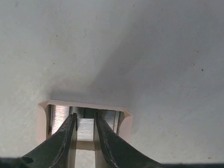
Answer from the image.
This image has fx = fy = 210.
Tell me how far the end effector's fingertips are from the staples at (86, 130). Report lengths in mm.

Looks like 11 millimeters.

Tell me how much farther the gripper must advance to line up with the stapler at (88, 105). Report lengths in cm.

About 1 centimeter along the axis.

